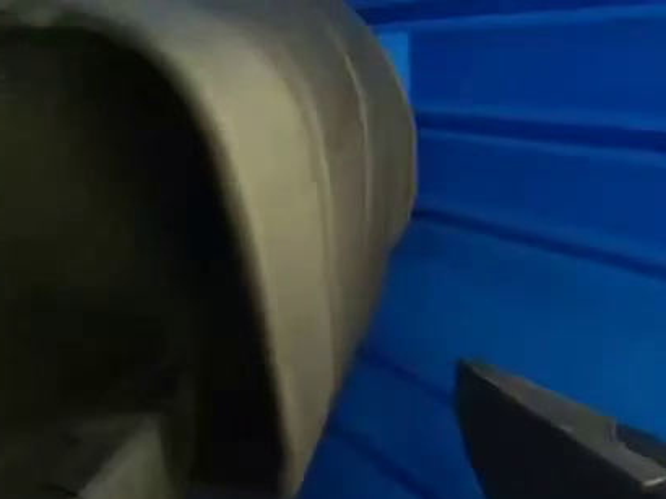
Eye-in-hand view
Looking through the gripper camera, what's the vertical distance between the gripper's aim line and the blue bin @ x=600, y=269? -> up by 1 cm
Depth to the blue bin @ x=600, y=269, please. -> 14 cm
